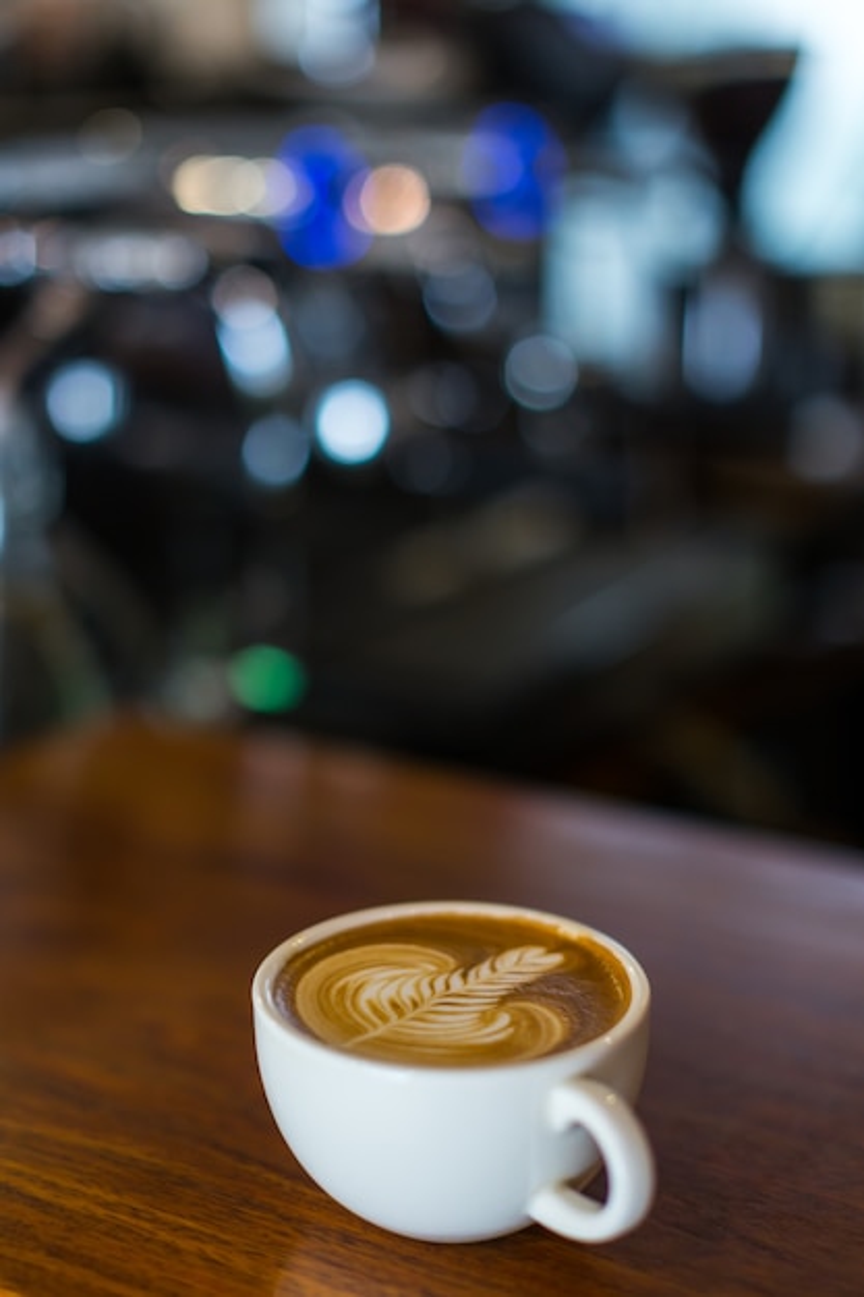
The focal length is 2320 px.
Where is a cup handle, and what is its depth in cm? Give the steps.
Position in the image: (616, 1159)
Edge pixels: (597, 1242), (599, 1082)
Span in pixels = sqrt((599 - 597)^2 + (1242 - 1082)^2) = 160 px
True span: about 3.7 cm
Distance from the camera = focal length * true span / span in pixels = 2320 * 3.7 / 160 = 53.6 cm
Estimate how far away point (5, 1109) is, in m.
0.667
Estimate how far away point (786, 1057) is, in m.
0.706
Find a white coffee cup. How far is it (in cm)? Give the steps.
Position in the image: (465, 1113)
Edge pixels: (262, 1072), (651, 1155)
Span in pixels = sqrt((651 - 262)^2 + (1155 - 1072)^2) = 398 px
True span: about 9.5 cm
Distance from the camera = focal length * true span / span in pixels = 2320 * 9.5 / 398 = 55.4 cm
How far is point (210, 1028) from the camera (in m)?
0.725
